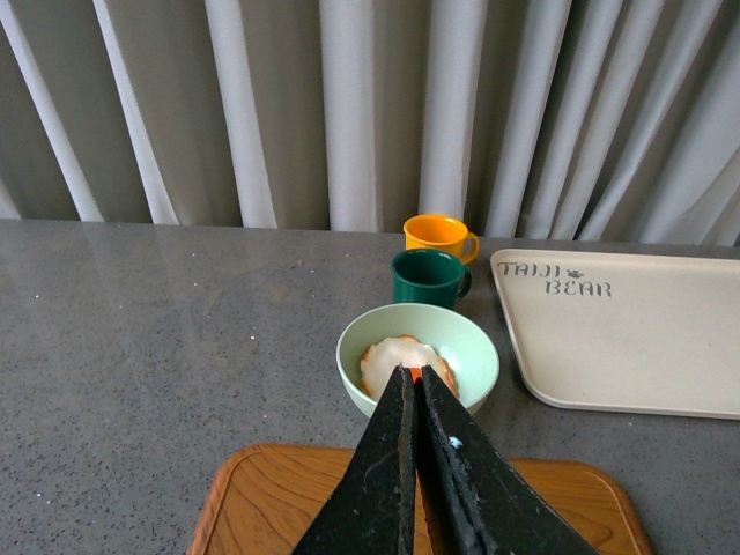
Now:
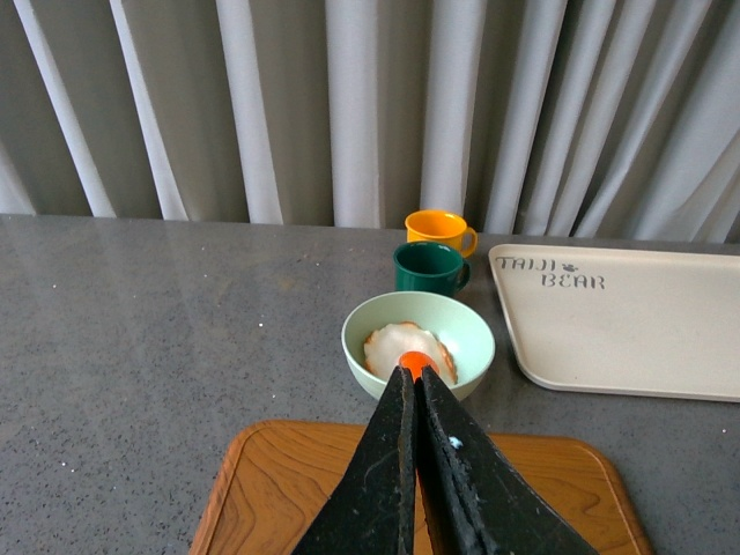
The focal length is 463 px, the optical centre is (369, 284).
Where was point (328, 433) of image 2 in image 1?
[322, 458]
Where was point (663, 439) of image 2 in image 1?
[677, 462]
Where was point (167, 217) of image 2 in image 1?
[156, 222]
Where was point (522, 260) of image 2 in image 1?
[525, 266]
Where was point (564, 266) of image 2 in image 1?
[569, 272]
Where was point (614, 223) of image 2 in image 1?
[620, 226]
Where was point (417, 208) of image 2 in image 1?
[416, 212]
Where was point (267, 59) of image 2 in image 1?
[258, 57]
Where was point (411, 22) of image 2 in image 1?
[408, 18]
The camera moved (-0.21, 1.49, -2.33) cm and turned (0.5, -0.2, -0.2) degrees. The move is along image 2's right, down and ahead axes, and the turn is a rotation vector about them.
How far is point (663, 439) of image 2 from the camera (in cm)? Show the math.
Same point in image 1: (677, 462)
Lens distortion: small
Corrected for the turn = (677, 462) rotated by (-0.5, 0.2, 0.2) degrees = (680, 468)
Parallax in y = 468 - 439 = 29 px
Pixels from centre = 468 - 284 = 184 px
Depth = (focal length * move down - pixels from centre * move ahead) / parallax = (463 * 1.49 - 184 * (-2.33)) / 29 = (689.87 - (-428.72)) / 29 = 1118.59 / 29 = 38.6 cm
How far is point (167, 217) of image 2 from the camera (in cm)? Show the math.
Same point in image 1: (156, 222)
Lens distortion: small
Corrected for the turn = (156, 222) rotated by (-0.5, 0.2, 0.2) degrees = (158, 225)
Parallax in x = 158 - 167 = -9 px, too small to triangulate
Depth ≈ 71.8 cm
